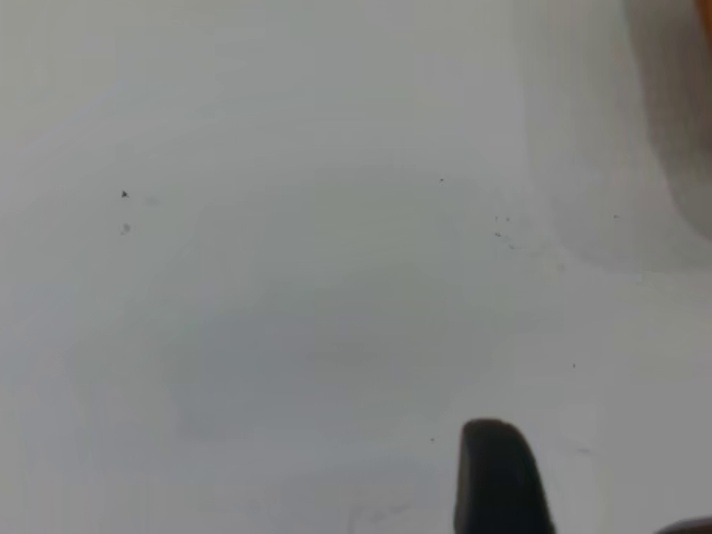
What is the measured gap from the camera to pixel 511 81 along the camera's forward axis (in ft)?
1.645

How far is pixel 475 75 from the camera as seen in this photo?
1.652ft

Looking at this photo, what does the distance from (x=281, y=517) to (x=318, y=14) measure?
0.912 ft

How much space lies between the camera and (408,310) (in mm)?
432

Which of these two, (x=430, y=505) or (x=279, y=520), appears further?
(x=279, y=520)

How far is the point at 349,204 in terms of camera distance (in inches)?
18.18

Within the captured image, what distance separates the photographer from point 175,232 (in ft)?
1.491

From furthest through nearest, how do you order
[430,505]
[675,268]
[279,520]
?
[675,268]
[279,520]
[430,505]

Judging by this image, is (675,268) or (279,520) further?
(675,268)

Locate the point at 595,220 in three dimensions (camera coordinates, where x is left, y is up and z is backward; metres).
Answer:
(-0.113, 0.022, -0.458)

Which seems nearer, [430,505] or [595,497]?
[430,505]

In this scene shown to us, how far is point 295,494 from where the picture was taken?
1.275 ft

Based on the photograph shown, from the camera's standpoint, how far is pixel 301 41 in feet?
1.688

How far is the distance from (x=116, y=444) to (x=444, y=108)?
23.4cm

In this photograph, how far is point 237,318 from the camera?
1.412 ft

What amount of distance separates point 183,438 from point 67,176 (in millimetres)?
154

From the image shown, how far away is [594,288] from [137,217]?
0.217 metres

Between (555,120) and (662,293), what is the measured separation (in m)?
0.107

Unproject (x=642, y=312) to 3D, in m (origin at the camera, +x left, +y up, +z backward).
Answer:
(-0.128, -0.020, -0.432)

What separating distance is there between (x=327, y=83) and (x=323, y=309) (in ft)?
0.440

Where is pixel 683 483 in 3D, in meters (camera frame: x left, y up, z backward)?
(-0.132, -0.087, -0.392)

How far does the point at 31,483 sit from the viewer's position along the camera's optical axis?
391 millimetres

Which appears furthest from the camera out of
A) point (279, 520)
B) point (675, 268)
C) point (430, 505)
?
point (675, 268)
